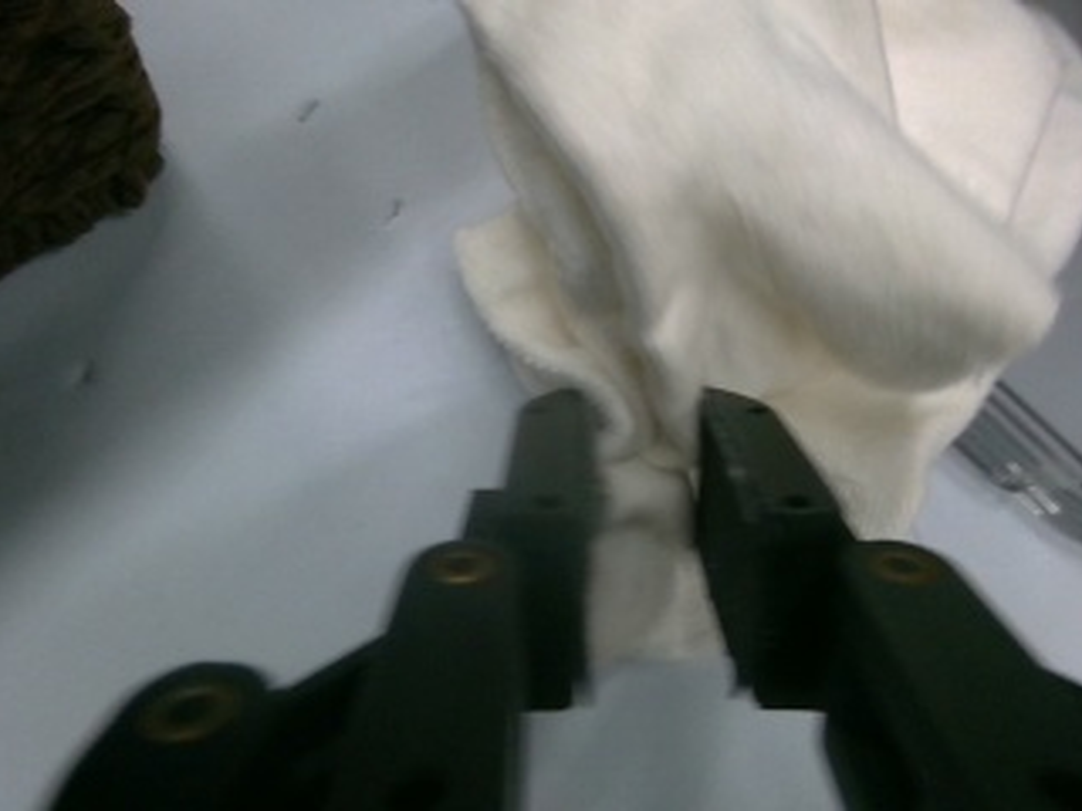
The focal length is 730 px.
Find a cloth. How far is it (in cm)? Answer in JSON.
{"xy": [769, 238], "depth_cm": 8.9}
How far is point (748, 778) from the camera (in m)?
0.105
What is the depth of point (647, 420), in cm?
9.5
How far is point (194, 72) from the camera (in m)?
0.116
